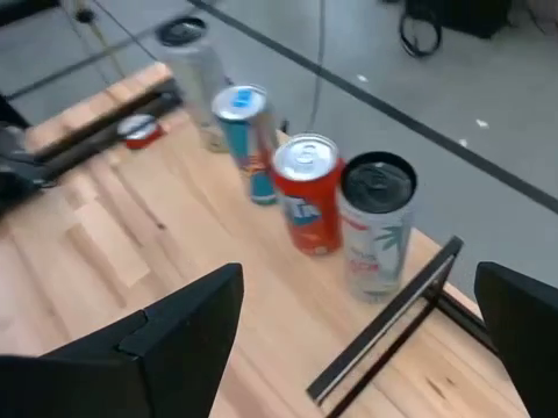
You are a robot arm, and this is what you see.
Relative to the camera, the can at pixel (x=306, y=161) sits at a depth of 316mm.
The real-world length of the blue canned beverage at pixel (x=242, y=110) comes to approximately 135mm.
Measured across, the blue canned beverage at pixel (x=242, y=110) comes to 47mm.
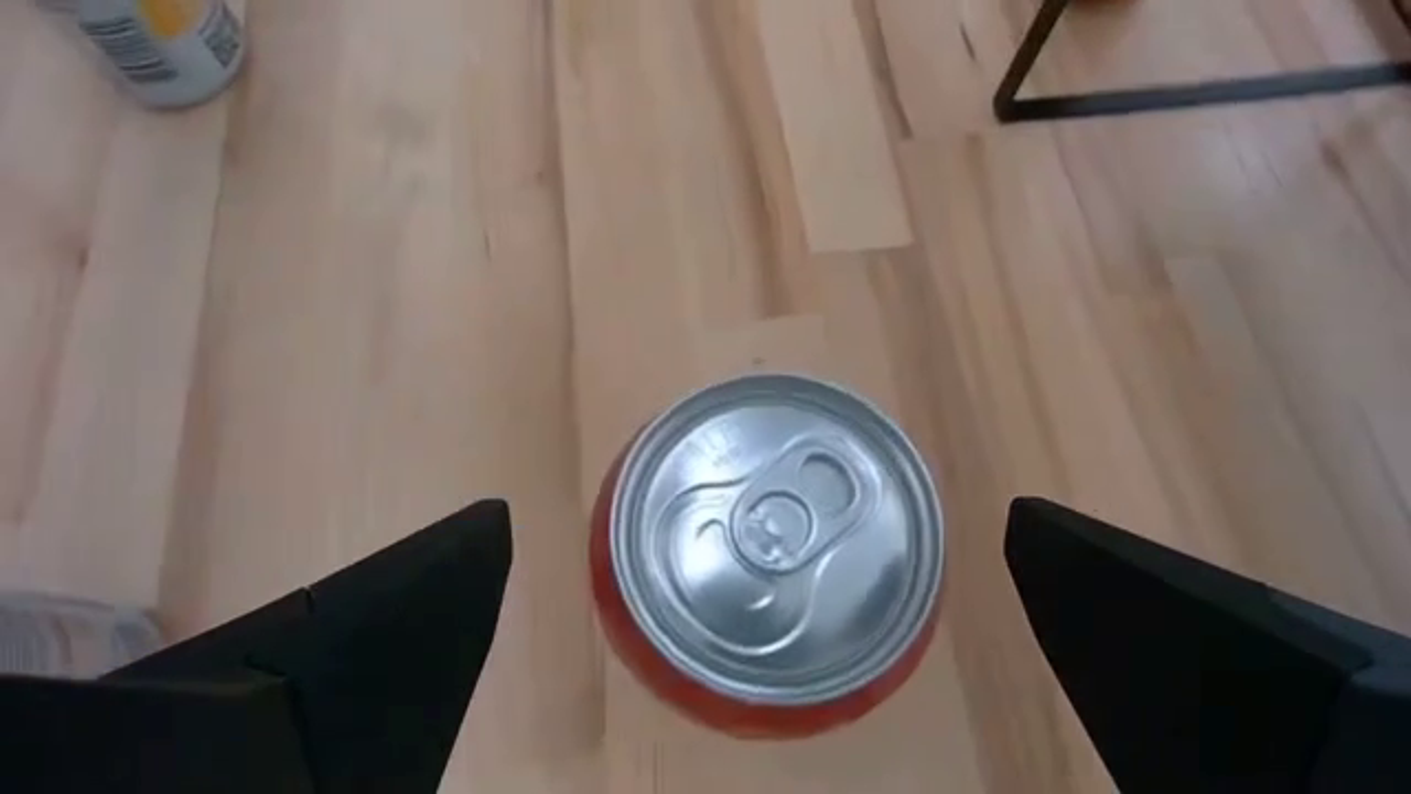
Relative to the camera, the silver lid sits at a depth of 117mm.
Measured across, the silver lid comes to 54mm.
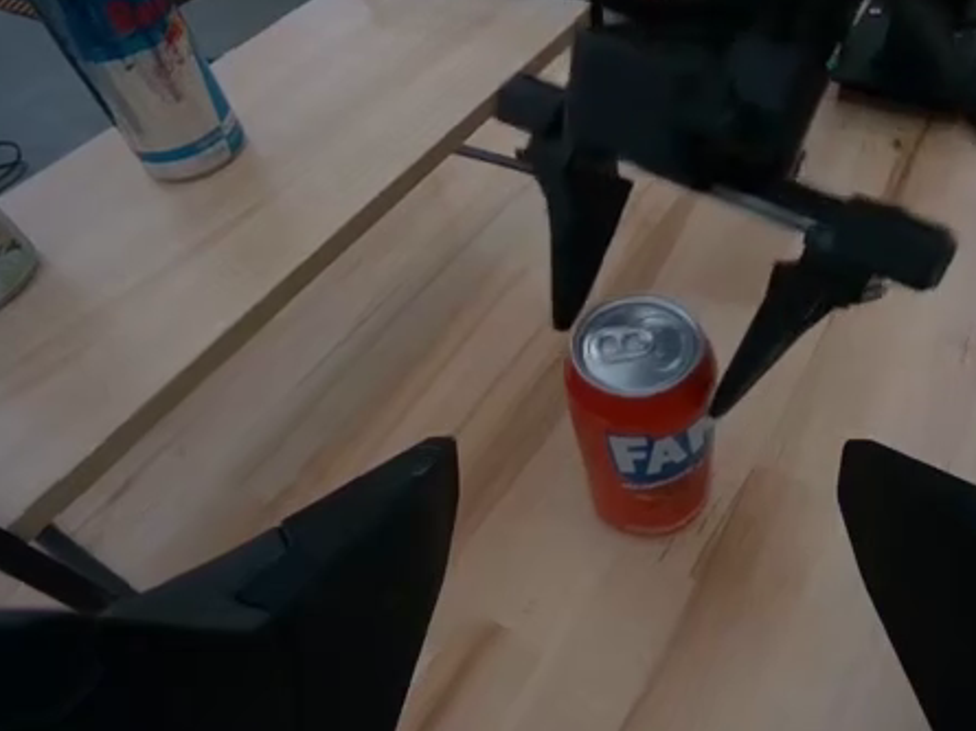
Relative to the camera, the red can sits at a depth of 282mm.
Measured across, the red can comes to 55mm.
